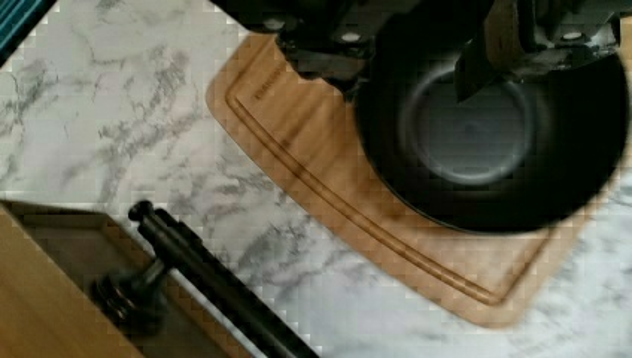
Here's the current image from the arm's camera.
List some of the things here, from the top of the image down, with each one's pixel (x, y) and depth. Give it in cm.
1. wooden cutting board: [303, 133]; 36.6 cm
2. black bowl: [512, 157]; 34.5 cm
3. wooden drawer: [49, 257]; 25.3 cm
4. wooden cutting board: [43, 313]; 24.8 cm

